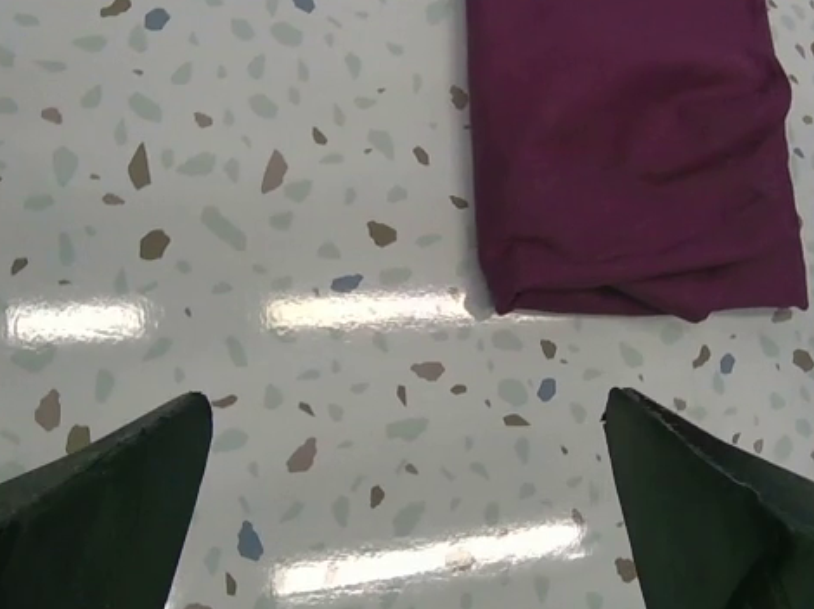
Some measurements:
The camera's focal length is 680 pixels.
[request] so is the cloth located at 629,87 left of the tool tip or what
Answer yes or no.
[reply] no
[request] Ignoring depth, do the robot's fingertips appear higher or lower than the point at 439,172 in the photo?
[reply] In the photo, the robot's fingertips appear lower than the point at 439,172.
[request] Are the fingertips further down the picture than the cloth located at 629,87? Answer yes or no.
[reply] Yes.
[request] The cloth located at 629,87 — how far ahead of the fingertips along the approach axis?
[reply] Still 0.305 meters.
